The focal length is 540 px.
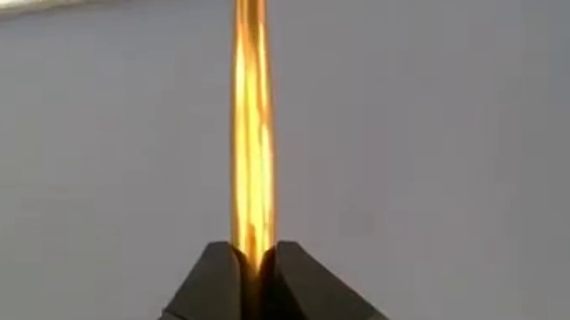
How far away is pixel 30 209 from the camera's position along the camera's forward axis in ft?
0.59

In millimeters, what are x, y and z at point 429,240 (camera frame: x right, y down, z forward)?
(52, 30, 210)

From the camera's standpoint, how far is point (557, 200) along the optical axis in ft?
0.74

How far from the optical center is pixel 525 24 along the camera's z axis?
245 millimetres

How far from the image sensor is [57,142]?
0.19 metres

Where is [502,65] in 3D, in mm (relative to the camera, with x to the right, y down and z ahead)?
(86, -38, 237)

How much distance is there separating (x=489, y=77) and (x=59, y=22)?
0.17 meters

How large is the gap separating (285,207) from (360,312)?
0.12 m

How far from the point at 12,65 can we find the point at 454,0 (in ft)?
0.59

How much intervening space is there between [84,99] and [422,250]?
0.14 meters

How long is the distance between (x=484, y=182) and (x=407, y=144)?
0.03 meters

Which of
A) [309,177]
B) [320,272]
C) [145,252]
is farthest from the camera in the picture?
[309,177]

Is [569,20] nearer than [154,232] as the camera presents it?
No

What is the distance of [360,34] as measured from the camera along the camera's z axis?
228 mm

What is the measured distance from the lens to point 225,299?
0.08 metres

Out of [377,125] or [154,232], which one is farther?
[377,125]

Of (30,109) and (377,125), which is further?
(377,125)

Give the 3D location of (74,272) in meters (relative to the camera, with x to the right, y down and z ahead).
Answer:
(-0.073, 0.039, 0.179)

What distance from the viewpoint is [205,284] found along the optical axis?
0.09m

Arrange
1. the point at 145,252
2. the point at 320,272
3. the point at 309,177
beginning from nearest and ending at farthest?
the point at 320,272, the point at 145,252, the point at 309,177

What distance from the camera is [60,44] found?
0.20 metres

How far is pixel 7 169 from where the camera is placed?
0.18m

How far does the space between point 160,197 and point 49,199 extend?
40 mm
